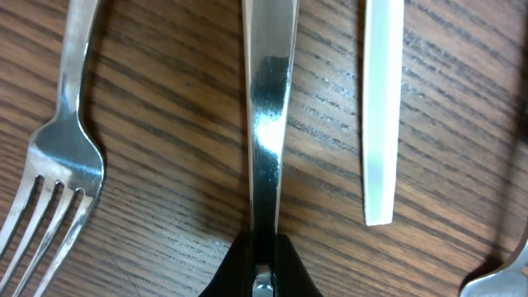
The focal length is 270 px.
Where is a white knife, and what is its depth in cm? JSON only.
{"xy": [384, 16], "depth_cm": 7.4}
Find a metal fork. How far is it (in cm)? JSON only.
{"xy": [64, 163], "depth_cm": 8.7}
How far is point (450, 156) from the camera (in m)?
0.09
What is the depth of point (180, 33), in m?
0.08
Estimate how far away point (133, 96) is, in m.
0.08
